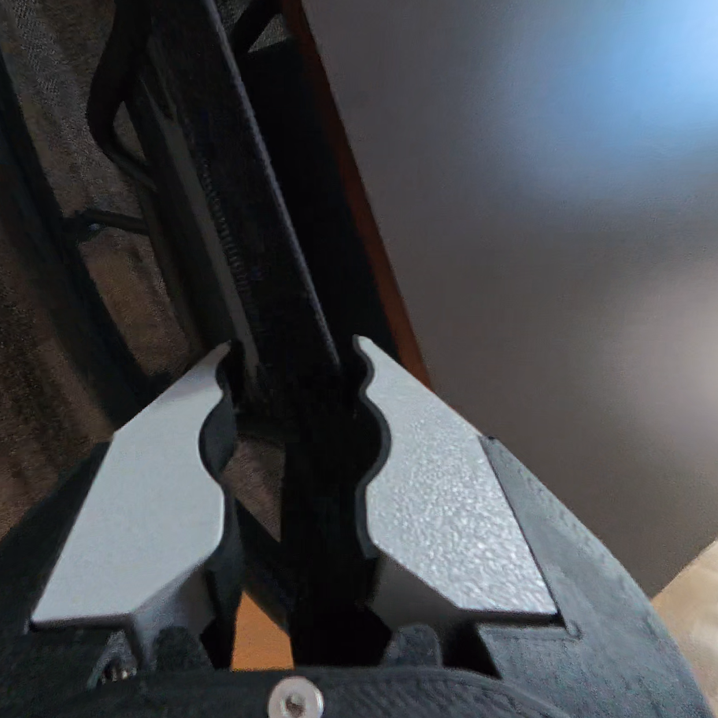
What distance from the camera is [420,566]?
0.226 feet

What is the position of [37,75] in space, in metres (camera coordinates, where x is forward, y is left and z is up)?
(0.871, 0.638, 0.555)

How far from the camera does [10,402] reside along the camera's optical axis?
853 mm

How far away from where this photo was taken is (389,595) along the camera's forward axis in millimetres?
69

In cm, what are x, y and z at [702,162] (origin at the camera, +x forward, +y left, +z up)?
(57.2, -36.4, 21.0)

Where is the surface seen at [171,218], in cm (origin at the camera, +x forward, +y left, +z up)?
(61.9, 26.1, 19.0)

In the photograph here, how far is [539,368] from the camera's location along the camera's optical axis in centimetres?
46.4

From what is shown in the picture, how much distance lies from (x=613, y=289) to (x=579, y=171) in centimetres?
12.1

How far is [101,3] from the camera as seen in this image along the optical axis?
926 mm

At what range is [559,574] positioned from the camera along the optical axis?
0.070 meters

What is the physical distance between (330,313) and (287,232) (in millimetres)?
578

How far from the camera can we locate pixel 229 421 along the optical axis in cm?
10.1

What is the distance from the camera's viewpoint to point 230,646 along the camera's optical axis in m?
0.117

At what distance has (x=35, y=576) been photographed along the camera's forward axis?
0.199 ft
